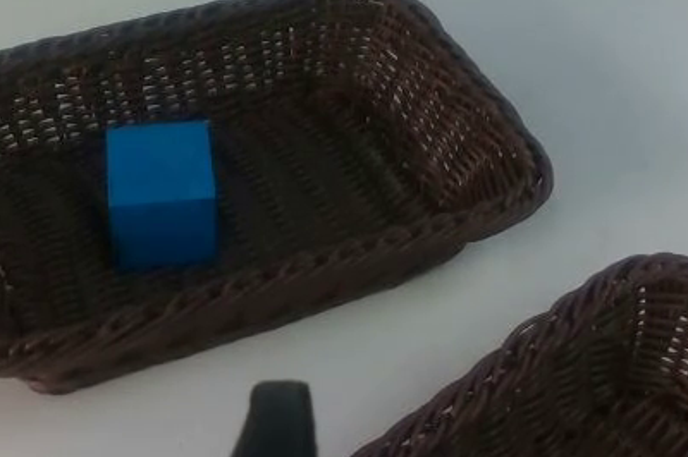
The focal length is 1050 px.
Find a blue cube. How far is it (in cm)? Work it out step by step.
Location: (160, 193)
Opposite edges: (156, 124), (168, 266)
Apparent size = √((168 - 156)² + (266 - 124)²) = 143 px
Real size ≈ 7.0 cm
Depth = focal length × real size / apparent size = 1050 × 7.0 / 143 = 51.4 cm
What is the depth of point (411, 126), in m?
0.57
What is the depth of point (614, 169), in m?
0.59
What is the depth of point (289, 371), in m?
0.50
